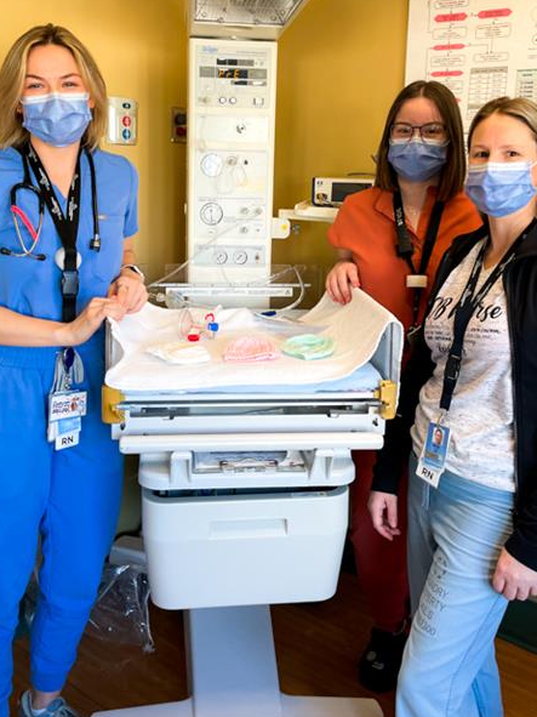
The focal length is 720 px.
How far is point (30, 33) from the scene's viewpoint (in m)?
1.47

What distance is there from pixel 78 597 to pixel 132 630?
604 mm

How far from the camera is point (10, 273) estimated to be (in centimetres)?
150

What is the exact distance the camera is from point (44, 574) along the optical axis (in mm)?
1740

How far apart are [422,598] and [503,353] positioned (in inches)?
19.5

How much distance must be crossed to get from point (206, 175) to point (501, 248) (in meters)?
1.13

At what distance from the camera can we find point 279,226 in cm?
231

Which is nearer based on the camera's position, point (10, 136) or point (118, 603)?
point (10, 136)

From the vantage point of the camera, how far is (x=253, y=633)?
6.17ft

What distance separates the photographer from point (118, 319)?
4.92 feet

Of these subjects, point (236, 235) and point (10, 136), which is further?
point (236, 235)

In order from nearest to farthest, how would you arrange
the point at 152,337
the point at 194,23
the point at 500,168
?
the point at 500,168, the point at 152,337, the point at 194,23

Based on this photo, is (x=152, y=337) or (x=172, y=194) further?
(x=172, y=194)

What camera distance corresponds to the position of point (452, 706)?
1.35m

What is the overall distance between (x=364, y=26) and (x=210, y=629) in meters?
1.98

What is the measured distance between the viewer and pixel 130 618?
2328 mm

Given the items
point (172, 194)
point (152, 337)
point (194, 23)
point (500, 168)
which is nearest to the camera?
point (500, 168)

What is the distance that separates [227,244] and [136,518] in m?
1.09

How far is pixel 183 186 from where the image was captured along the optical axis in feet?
8.60

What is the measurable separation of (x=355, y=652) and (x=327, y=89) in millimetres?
1902

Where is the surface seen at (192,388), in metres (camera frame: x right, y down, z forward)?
(-0.13, 0.05, 1.25)

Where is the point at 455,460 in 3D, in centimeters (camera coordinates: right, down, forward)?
(34, 19, 133)

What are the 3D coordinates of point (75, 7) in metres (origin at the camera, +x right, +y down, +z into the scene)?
(-0.58, -1.06, 2.14)
